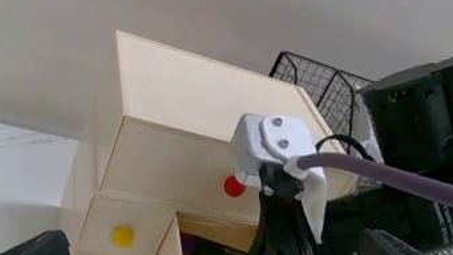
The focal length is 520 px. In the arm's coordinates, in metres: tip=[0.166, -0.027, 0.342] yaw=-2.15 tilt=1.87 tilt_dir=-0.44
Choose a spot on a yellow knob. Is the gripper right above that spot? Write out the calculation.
Yellow knob: pixel (122, 235)
Spot straight below the gripper: below the image
Gap right in the image ≈ -0.008 m
Gap up in the image ≈ 0.254 m
Image right, in the arm's axes = (cos(yaw), sin(yaw)) = (cos(-2.15), sin(-2.15)) = (-0.547, -0.837)
Image up, in the arm's axes = (-sin(yaw), cos(yaw)) = (0.837, -0.547)
Move = gap right × image right + gap up × image up = -0.008 × (-0.547, -0.837) + 0.254 × (0.837, -0.547) = (0.217, -0.132) m
Goal = tip + move = (0.166, -0.027) + (0.217, -0.132) = (0.383, -0.159) m
Length of the move = √(0.217² + (-0.132)²) = 0.254 m
Lined up (within 0.02 m)? 0.254 ≥ 0.02, so no
